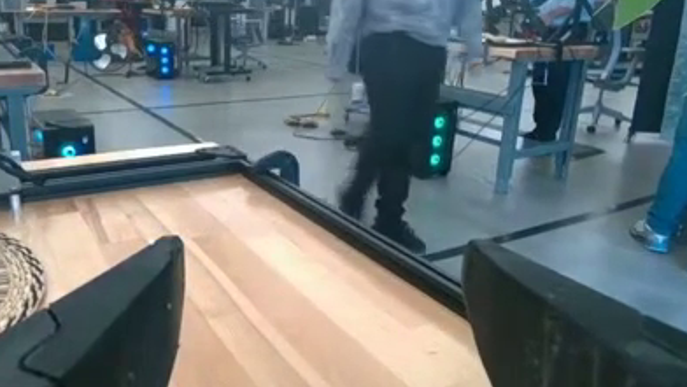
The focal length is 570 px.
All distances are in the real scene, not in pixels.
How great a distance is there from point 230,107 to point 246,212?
4327 mm

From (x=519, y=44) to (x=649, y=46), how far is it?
2.030m

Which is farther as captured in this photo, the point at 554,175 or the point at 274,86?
the point at 274,86

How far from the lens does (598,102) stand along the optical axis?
18.085 ft

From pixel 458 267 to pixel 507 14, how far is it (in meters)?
1.915

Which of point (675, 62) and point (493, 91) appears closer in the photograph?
point (493, 91)

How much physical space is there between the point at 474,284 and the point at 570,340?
27 millimetres

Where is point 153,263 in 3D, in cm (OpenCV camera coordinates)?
(-3.0, 1.1, 8.7)

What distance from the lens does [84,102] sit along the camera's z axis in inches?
180.07

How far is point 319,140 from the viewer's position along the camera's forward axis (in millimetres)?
4594

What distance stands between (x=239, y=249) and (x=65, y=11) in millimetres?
5039

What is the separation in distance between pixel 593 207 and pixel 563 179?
49.1 cm

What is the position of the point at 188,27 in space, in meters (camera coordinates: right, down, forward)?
(-1.497, -1.605, 5.284)

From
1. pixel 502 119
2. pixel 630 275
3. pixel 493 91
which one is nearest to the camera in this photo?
pixel 630 275

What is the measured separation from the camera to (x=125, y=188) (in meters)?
0.744

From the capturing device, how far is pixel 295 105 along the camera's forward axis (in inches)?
206.73

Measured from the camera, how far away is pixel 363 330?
469 mm

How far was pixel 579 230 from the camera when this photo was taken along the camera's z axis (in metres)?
3.231

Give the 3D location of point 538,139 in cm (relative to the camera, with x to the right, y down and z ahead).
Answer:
(132.2, -37.7, 408.9)

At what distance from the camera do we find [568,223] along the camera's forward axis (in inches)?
131.17

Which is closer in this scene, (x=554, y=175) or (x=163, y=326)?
(x=163, y=326)

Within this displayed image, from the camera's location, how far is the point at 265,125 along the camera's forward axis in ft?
14.395

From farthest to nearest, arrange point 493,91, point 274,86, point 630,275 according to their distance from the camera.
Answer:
1. point 274,86
2. point 493,91
3. point 630,275
